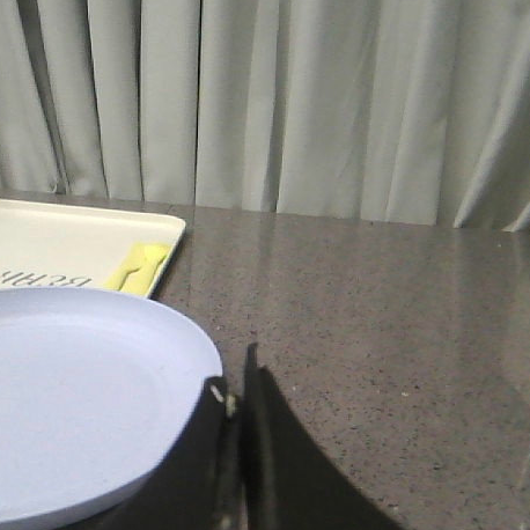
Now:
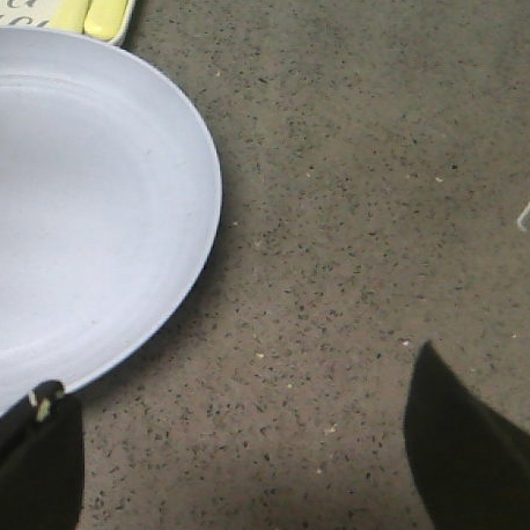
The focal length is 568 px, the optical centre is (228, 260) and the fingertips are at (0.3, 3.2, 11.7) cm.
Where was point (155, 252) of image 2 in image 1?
[164, 430]
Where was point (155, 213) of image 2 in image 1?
[166, 405]
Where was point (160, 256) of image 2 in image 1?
[168, 432]
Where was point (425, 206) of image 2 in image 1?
[396, 411]
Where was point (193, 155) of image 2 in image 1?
[200, 364]
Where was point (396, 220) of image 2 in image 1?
[373, 420]
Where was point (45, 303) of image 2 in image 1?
[65, 465]
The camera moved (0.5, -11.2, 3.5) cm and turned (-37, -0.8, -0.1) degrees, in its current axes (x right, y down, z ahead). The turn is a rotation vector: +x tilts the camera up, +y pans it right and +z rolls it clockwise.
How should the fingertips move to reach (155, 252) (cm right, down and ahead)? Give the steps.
Match in image 1: (164, 430)
Lens distortion: small
With the camera's turn undone = (164, 430) rotated by (37, 0.8, 0.1) degrees = (171, 49)
Parallax in y = 49 − 252 = -203 px
Pixels from centre = 49 − 260 = -211 px
Depth = (focal length × move down − pixels from centre × move ahead) ÷ parallax = (568 × (-11.2) − (-211) × 3.5) ÷ (-203) = (-6361.6 − (-738.5)) ÷ (-203) = -5623.1 ÷ (-203) = 27.7 cm
Right of the camera = (x − centre x) × depth ÷ focal length = (155 − 228) × 27.7 ÷ 568 = -3.6 cm
Down from the camera = (y − centre y) × depth ÷ focal length = (252 − 260) × 27.7 ÷ 568 = -0.4 cm
Offset = (right, down, depth) − fingertips = (-3.6, -0.4, 27.7) − (0.3, 3.2, 11.7) = (-3.9, -3.6, 16.0) cm
If I closed now, would that point be between the fingertips? no
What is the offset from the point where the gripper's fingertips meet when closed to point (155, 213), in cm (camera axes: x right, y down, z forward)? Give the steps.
Match in image 1: (166, 405)
Lens distortion: small
With the camera's turn undone = (166, 405) rotated by (37, 0.8, 0.1) degrees = (171, 23)
Parallax in y = 23 − 213 = -190 px
Pixels from centre = 23 − 260 = -237 px
Depth = (focal length × move down − pixels from centre × move ahead) ÷ parallax = (568 × (-11.2) − (-237) × 3.5) ÷ (-190) = (-6361.6 − (-829.5)) ÷ (-190) = -5532.1 ÷ (-190) = 29.1 cm
Right of the camera = (x − centre x) × depth ÷ focal length = (155 − 228) × 29.1 ÷ 568 = -3.7 cm
Down from the camera = (y − centre y) × depth ÷ focal length = (213 − 260) × 29.1 ÷ 568 = -2.4 cm
Offset = (right, down, depth) − fingertips = (-3.7, -2.4, 29.1) − (0.3, 3.2, 11.7) = (-4.0, -5.6, 17.4) cm
If I closed now, would that point be between the fingertips? no
